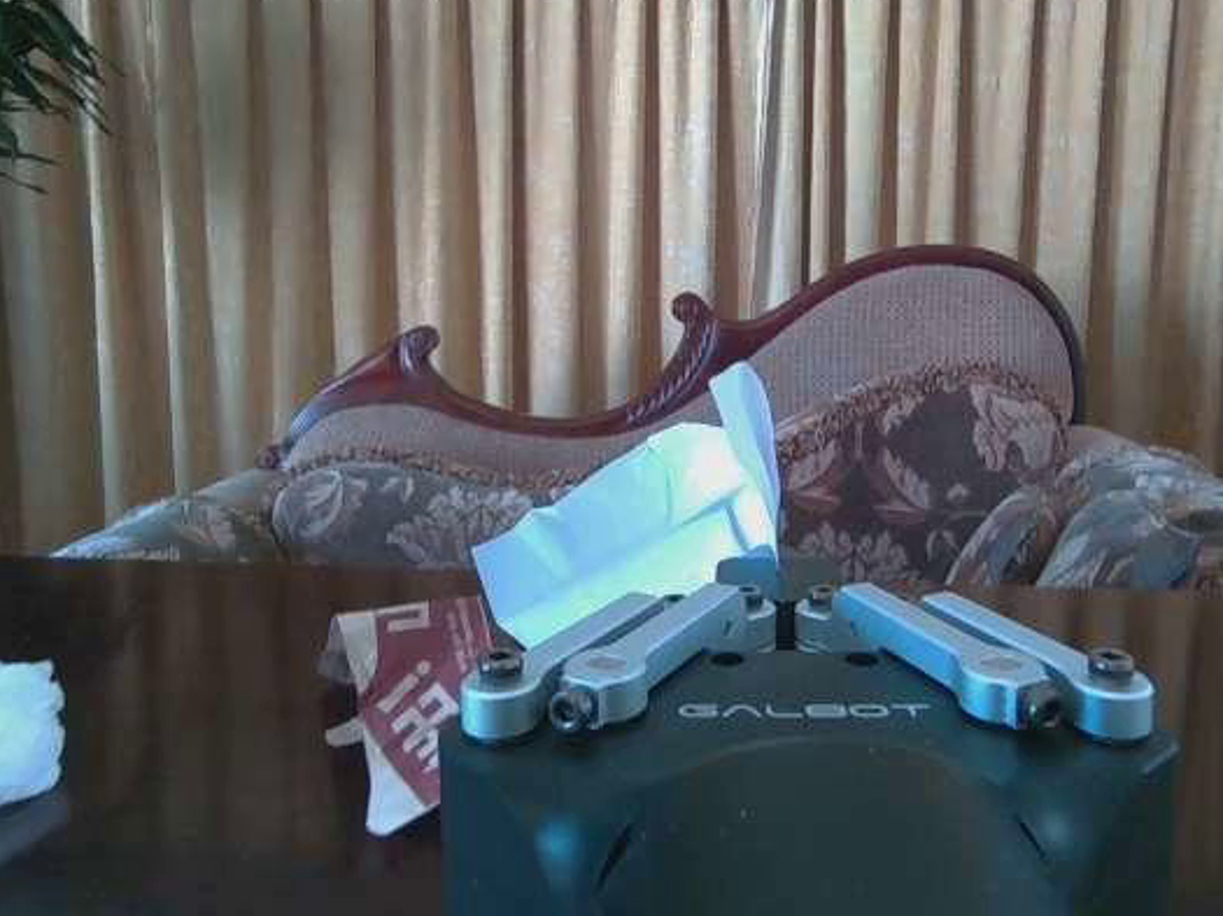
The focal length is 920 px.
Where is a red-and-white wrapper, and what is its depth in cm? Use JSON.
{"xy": [404, 658], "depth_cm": 45.1}
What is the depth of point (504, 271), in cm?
241.7
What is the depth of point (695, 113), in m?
2.336
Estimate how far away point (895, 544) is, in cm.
157.2
